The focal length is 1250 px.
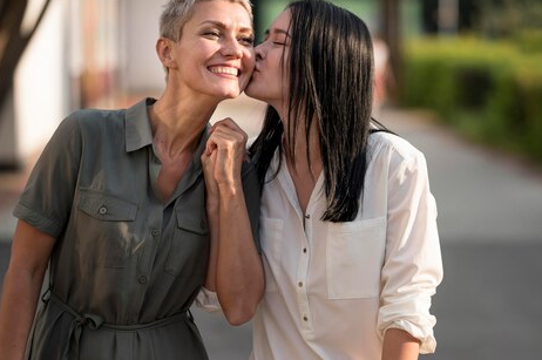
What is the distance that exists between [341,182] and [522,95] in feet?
50.5

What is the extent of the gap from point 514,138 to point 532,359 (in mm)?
11784

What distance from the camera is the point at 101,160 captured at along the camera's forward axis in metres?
2.75

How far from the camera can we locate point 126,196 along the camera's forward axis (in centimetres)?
273

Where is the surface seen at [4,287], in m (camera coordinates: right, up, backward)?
(-0.59, -0.24, -2.79)

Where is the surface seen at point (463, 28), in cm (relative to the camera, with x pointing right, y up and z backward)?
(920, 721, -5958)

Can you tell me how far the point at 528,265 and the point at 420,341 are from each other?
276 inches

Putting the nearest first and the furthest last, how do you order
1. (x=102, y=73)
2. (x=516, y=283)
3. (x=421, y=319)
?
(x=421, y=319) → (x=516, y=283) → (x=102, y=73)

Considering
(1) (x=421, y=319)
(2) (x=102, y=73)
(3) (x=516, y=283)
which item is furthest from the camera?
(2) (x=102, y=73)

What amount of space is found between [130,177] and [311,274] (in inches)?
17.8

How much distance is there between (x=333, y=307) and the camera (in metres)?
2.69

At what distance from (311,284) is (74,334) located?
21.0 inches

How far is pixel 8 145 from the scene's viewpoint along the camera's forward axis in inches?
550

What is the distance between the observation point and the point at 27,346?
285 centimetres

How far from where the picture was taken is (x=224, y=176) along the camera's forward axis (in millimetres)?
2731

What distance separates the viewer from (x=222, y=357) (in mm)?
6780

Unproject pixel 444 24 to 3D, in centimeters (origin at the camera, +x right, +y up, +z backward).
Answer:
(707, 638, -5112)

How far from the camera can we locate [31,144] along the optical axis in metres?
15.1

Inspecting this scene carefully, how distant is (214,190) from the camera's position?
9.07 feet

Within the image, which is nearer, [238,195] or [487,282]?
[238,195]

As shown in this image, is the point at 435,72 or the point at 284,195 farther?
the point at 435,72

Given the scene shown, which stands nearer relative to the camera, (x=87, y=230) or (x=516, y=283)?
(x=87, y=230)

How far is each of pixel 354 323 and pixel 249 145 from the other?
21.2 inches
